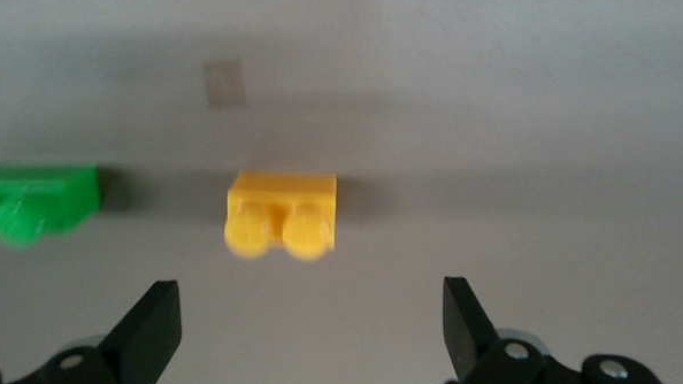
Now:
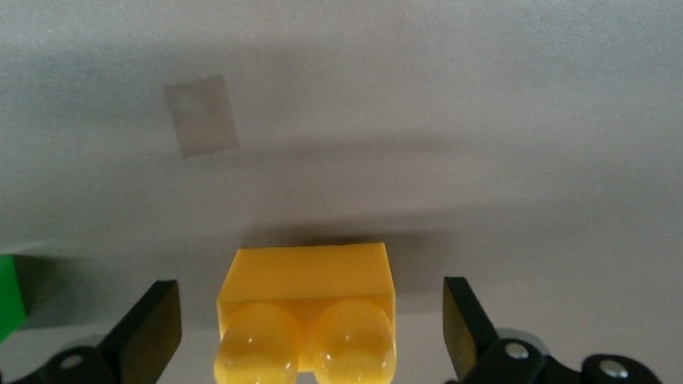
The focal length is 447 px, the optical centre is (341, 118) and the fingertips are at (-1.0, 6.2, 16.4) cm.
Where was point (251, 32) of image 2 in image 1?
[260, 30]
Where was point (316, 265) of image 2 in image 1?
[291, 179]
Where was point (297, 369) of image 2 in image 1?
[273, 236]
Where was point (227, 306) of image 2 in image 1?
[233, 195]
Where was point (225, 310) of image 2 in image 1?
[232, 198]
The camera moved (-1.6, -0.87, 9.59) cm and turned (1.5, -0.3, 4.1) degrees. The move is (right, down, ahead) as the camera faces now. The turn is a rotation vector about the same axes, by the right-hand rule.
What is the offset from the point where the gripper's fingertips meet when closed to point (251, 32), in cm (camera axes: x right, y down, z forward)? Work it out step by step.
In image 1: (260, 30)
Lens distortion: small
With the camera's turn undone = (260, 30) rotated by (-1.5, 0.3, -4.1) degrees = (257, 48)
Parallax in y = 48 - 32 = 16 px
Pixels from centre = 48 - 118 = -70 px
Depth = (focal length * move down - pixels from centre * move ahead) / parallax = (447 * (-0.87) - (-70) * 9.59) / 16 = (-388.89 - (-671.3)) / 16 = 282.41 / 16 = 17.7 cm
Right of the camera = (x - centre x) * depth / focal length = (251 - 341) * 17.7 / 447 = -3.6 cm
Down from the camera = (y - centre y) * depth / focal length = (32 - 118) * 17.7 / 447 = -3.4 cm
Offset = (right, down, depth) - fingertips = (-3.6, -3.4, 17.7) - (-1.0, 6.2, 16.4) = (-2.6, -9.6, 1.3) cm
Between the fingers? no
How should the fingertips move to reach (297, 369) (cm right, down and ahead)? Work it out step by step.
In image 1: (273, 236)
Lens distortion: small
With the camera's turn undone = (273, 236) rotated by (-1.5, 0.3, -4.1) degrees = (284, 253)
Parallax in y = 253 - 369 = -116 px
Pixels from centre = 253 - 118 = 135 px
Depth = (focal length * move down - pixels from centre * move ahead) / parallax = (447 * (-0.87) - 135 * 9.59) / (-116) = (-388.89 - 1294.65) / (-116) = -1683.54 / (-116) = 14.5 cm
Right of the camera = (x - centre x) * depth / focal length = (297 - 341) * 14.5 / 447 = -1.4 cm
Down from the camera = (y - centre y) * depth / focal length = (369 - 118) * 14.5 / 447 = 8.1 cm
Offset = (right, down, depth) - fingertips = (-1.4, 8.1, 14.5) - (-1.0, 6.2, 16.4) = (-0.4, 1.9, -1.9) cm
Between the fingers? no
